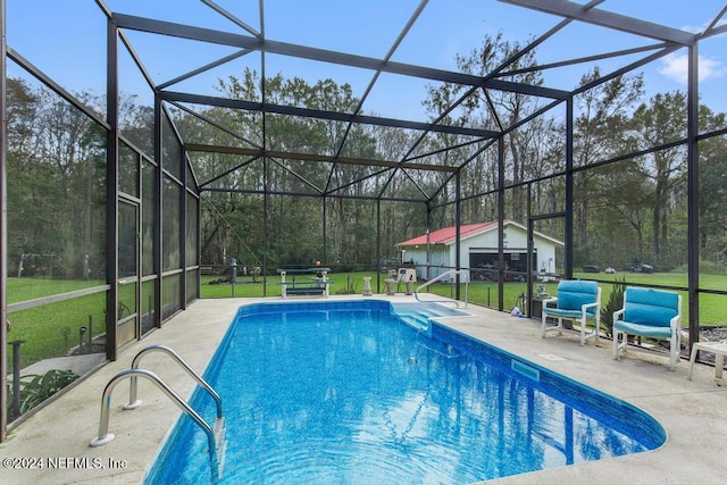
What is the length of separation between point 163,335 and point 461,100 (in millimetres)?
6200

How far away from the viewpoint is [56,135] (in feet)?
9.85

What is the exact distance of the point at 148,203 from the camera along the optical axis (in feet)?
17.4

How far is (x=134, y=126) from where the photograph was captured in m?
4.73

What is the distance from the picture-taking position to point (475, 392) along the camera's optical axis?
3885 mm

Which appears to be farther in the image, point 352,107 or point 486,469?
point 352,107

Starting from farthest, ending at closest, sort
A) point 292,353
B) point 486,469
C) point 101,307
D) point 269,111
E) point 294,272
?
1. point 294,272
2. point 269,111
3. point 292,353
4. point 101,307
5. point 486,469

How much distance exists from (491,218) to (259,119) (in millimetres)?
5875

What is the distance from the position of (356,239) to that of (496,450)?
10.7 metres

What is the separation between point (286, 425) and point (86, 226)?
2.73 metres

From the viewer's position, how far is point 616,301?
5.35 m

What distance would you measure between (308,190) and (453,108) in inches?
239

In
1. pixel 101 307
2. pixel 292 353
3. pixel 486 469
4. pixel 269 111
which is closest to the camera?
pixel 486 469

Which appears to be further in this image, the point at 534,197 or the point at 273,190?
the point at 273,190

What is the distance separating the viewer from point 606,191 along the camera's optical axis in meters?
5.50

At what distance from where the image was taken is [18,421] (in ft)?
8.50

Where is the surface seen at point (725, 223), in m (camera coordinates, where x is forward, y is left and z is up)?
(3.95, -4.04, 0.22)

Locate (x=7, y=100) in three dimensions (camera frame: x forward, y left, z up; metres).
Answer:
(2.50, 2.51, 1.00)

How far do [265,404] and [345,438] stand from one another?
1034 mm

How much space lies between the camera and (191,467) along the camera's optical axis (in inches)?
97.9

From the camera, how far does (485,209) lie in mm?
8594

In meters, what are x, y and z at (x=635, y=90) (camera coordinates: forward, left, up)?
(5.11, -3.92, 2.19)

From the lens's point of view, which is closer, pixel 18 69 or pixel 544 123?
pixel 18 69
